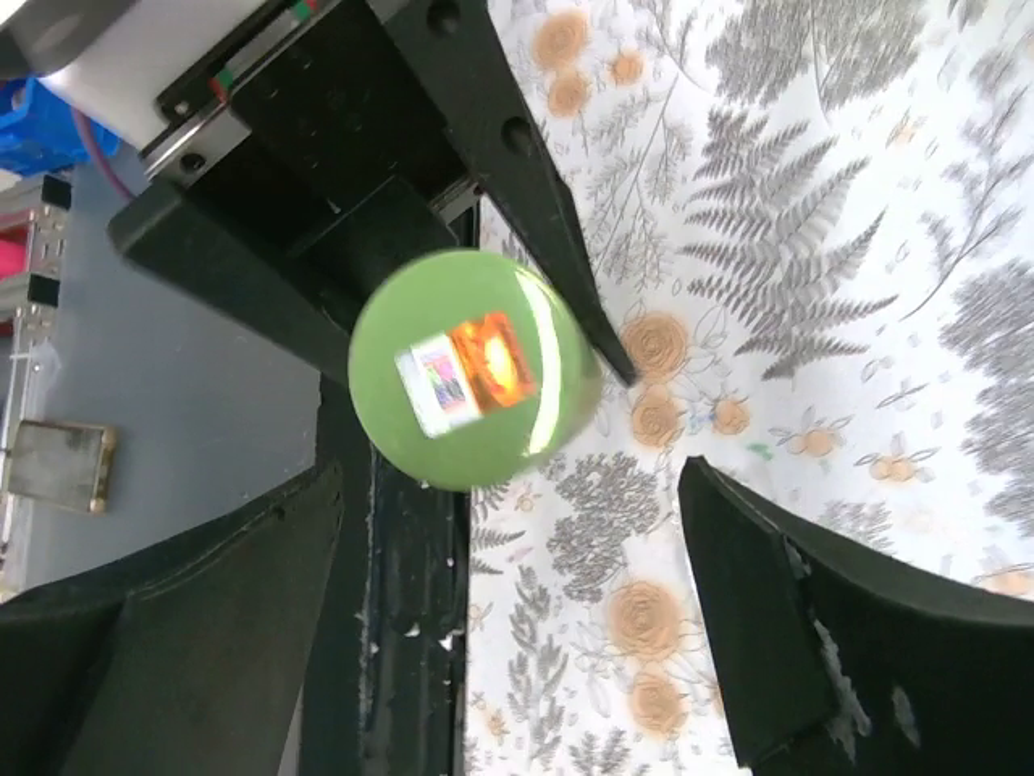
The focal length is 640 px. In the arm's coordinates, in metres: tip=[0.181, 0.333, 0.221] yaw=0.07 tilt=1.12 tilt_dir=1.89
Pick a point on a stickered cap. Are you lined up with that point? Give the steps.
Stickered cap: at (470, 369)
Going straight down, the gripper lands at: (511, 476)
Error right in the picture ≈ 0.002 m
Error up in the picture ≈ 0.020 m
Picture right, in the arm's axes = (cos(yaw), sin(yaw)) = (cos(0.07), sin(0.07)) = (0.998, 0.070)
Picture up, in the arm's axes = (-sin(yaw), cos(yaw)) = (-0.070, 0.998)
Move = error right × picture right + error up × picture up = 0.002 × (0.998, 0.070) + 0.020 × (-0.070, 0.998) = (0.001, 0.020) m
Target = tip + move = (0.181, 0.333) + (0.001, 0.020) = (0.182, 0.353) m
Length of the move = √(0.001² + 0.020²) = 0.02002 m
Lined up (within 0.02 m)? 0.02002 ≥ 0.02, so no
